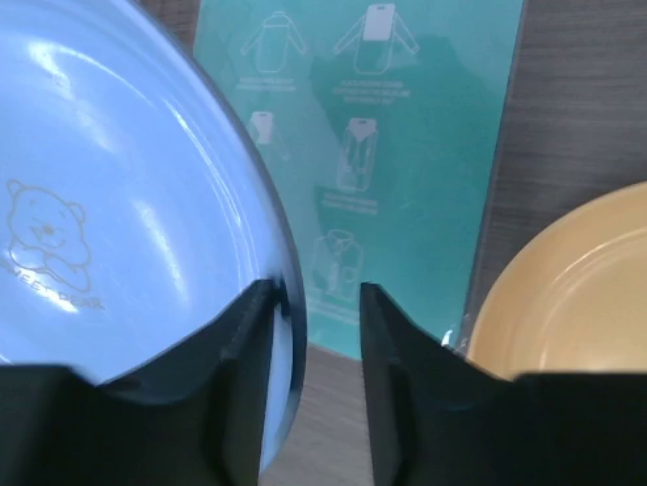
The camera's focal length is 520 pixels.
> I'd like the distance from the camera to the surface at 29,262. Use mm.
181 mm
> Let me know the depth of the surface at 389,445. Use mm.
79 mm
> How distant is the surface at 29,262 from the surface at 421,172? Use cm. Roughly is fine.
20 cm
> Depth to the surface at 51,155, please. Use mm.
158 mm
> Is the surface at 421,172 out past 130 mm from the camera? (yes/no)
yes
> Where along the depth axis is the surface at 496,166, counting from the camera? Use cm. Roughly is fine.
27 cm
